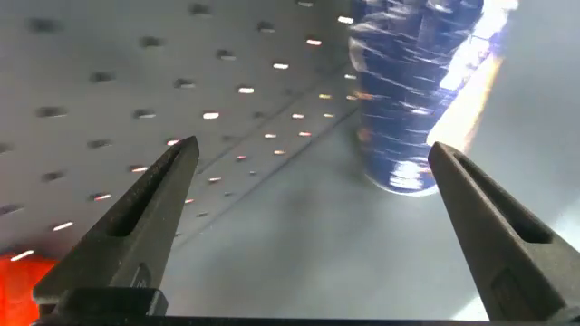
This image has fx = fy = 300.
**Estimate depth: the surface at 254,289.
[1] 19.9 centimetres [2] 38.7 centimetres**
1

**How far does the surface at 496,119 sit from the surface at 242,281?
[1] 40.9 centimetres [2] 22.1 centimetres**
2

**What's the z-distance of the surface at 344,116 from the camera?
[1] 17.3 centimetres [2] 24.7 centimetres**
2

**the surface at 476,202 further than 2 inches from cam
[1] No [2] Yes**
2

